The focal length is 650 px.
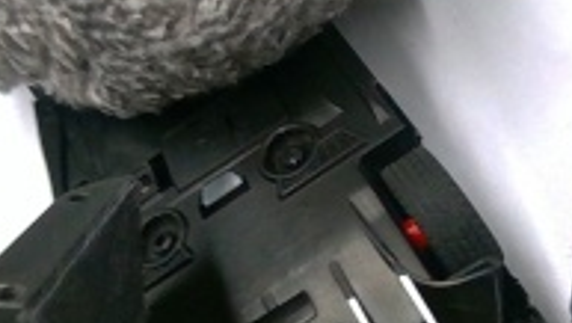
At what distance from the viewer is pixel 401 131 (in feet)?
0.395

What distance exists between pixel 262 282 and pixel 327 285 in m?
0.012

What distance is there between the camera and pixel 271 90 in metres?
0.133

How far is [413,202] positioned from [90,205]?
0.057 meters

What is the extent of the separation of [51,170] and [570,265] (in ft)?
0.343

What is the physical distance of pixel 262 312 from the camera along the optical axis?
11.3 cm

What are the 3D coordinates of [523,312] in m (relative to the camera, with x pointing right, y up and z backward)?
(0.036, -0.023, -0.098)

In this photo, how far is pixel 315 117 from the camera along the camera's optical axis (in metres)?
0.127

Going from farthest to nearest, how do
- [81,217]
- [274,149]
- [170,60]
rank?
[274,149] > [170,60] > [81,217]

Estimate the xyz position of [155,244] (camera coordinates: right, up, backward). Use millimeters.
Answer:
(-24, -15, -118)

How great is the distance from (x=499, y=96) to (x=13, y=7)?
3.98 inches

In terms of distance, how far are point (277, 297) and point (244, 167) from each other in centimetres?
2.7

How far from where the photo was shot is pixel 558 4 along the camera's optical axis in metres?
0.147

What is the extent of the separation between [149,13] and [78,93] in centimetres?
2.8

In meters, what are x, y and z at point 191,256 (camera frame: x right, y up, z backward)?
(-0.017, -0.017, -0.118)

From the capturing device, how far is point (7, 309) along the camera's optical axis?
6.2 cm

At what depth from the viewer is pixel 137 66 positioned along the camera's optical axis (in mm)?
105

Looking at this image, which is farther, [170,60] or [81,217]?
[170,60]

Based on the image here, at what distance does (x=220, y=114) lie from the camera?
134 millimetres

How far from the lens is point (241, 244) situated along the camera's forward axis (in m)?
0.120

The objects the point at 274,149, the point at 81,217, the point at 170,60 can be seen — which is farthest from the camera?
the point at 274,149

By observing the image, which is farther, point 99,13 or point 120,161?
point 120,161
